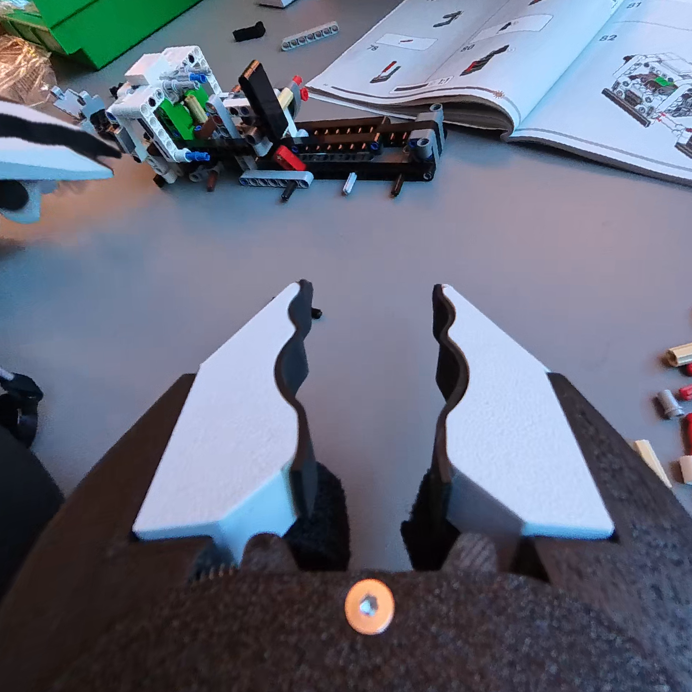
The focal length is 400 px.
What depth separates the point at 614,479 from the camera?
0.067 metres

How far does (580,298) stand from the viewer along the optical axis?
0.172 metres

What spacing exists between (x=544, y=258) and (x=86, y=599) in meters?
0.198

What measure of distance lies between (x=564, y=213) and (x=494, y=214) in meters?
0.035

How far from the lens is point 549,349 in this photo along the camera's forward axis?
0.543 ft

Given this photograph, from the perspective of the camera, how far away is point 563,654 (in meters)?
0.045

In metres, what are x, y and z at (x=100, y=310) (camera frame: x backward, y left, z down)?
(-0.263, 0.150, -0.024)

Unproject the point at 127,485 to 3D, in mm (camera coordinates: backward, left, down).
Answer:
(-72, 36, 23)

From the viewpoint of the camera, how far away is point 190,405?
8.7 centimetres

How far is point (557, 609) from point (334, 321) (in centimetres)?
16.7

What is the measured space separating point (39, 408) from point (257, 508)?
226 mm

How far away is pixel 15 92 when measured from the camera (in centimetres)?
45.6

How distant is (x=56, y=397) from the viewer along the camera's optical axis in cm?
23.7

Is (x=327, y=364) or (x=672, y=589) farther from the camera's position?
(x=327, y=364)

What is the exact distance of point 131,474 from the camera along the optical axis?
0.074m

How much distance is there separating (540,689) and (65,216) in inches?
15.75

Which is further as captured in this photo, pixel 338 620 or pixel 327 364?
pixel 327 364

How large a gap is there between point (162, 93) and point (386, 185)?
15.1 centimetres

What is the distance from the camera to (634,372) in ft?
0.494

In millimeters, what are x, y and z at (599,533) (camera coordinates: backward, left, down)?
(-60, -39, 28)
